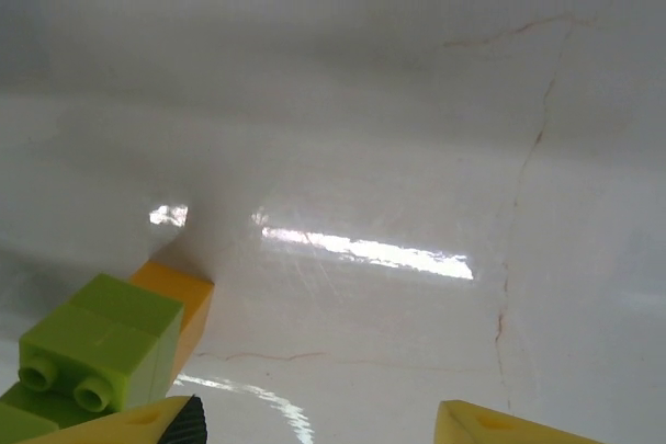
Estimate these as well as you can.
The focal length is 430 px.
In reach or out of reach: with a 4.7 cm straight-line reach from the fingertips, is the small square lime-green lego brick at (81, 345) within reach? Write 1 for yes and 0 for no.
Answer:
0
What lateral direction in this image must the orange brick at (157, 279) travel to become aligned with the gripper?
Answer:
right
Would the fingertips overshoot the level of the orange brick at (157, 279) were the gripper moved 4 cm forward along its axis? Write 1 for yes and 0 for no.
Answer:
0
